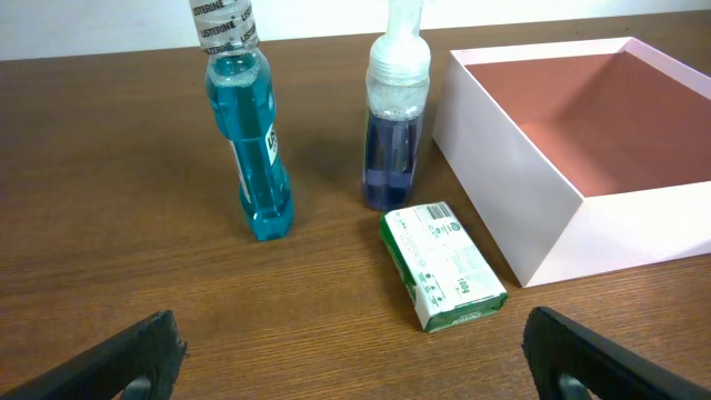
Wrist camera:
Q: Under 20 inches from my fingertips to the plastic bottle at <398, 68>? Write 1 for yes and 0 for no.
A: 1
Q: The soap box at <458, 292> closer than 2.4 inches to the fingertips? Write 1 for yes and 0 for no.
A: 0
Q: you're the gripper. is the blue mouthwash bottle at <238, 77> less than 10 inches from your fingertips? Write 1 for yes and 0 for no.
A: 1
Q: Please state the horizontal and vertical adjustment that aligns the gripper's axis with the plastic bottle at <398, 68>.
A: 1.1 inches to the right and 1.8 inches up
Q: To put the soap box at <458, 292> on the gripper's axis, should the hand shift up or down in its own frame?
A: down
